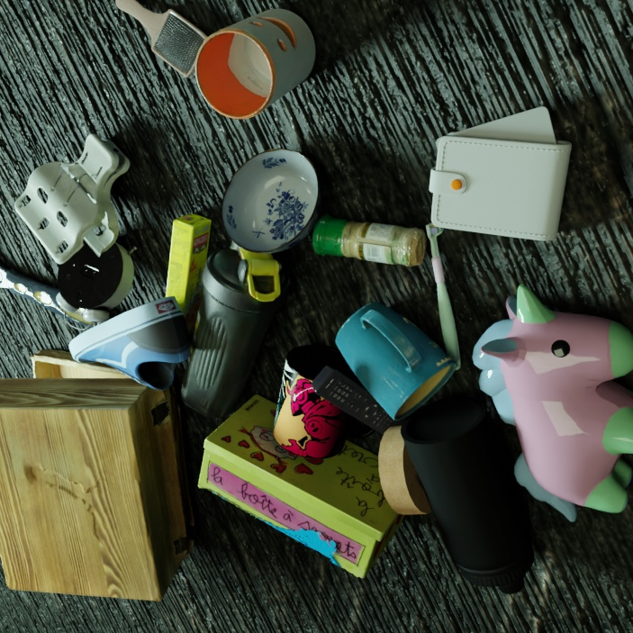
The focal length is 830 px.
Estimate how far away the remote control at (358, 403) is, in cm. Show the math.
Opposite edges: (317, 374), (392, 425)
Actual size parallel to the image plane ≈ 9.6 cm
Size in the image = √((392 - 317)² + (425 - 374)²) = 91 px
Distance from the camera = focal length · actual size / size in the image = 830 · 9.6 / 91 = 87.6 cm
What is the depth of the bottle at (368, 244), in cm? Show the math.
Opposite edges: (312, 234), (425, 249)
Actual size parallel to the image plane ≈ 11.6 cm
Size in the image = √((425 - 312)² + (249 - 234)²) = 114 px
Distance from the camera = focal length · actual size / size in the image = 830 · 11.6 / 114 = 84.5 cm
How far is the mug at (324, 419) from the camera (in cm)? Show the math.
Opposite edges: (319, 344), (319, 459)
Actual size parallel to the image plane ≈ 12.7 cm
Size in the image = 459 - 344 = 115 px
Distance from the camera = focal length · actual size / size in the image = 830 · 12.7 / 115 = 91.7 cm
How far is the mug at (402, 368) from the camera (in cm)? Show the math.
Opposite edges: (352, 314), (429, 398)
Actual size parallel to the image plane ≈ 11.5 cm
Size in the image = √((429 - 352)² + (398 - 314)²) = 114 px
Distance from the camera = focal length · actual size / size in the image = 830 · 11.5 / 114 = 83.7 cm
